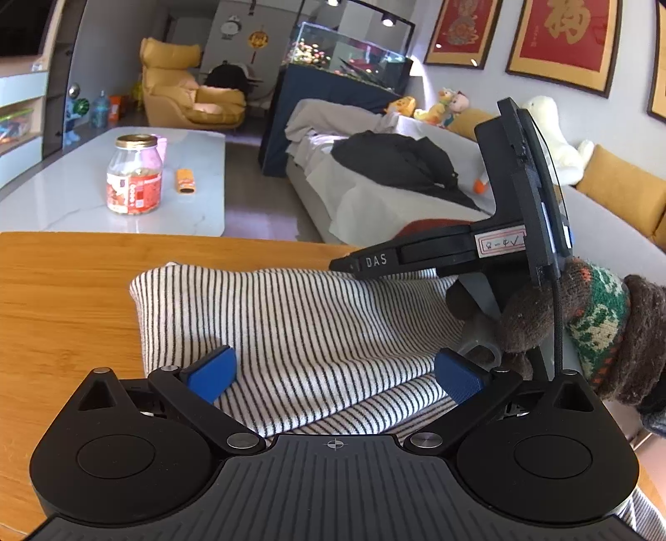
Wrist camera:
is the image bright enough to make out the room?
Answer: Yes, it's well lit.
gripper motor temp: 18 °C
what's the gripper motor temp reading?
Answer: 18 °C
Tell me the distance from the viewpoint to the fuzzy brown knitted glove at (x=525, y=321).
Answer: 13.9 cm
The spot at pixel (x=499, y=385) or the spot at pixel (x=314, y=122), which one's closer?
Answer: the spot at pixel (x=499, y=385)
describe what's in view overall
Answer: A living room seen over a wooden tabletop with striped fabric on it, and a black gripper in the foreground. A gloved hand and a second black device marked DAS are on the right. Behind are a pale table with a jar, a sofa with clothes and plush toys, a yellow armchair and a fish tank.
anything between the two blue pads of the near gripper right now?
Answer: Striped fabric lies between them, but they're wide open and not clamped on it.
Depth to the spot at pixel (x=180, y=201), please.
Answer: 60.4 cm
